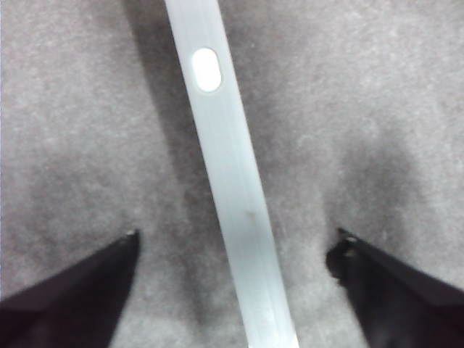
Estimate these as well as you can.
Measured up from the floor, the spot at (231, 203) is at 1.6 centimeters.
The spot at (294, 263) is 0.0 centimeters above the floor.
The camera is 14.1 centimeters above the floor.
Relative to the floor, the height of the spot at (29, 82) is 0.0 centimeters.
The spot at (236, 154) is 1.7 centimeters above the floor.
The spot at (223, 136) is 1.7 centimeters above the floor.
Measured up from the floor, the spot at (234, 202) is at 1.6 centimeters.
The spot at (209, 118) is 1.8 centimeters above the floor.
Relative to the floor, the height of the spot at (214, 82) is 2.0 centimeters.
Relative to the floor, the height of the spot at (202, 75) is 2.0 centimeters.
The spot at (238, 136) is 1.8 centimeters above the floor.
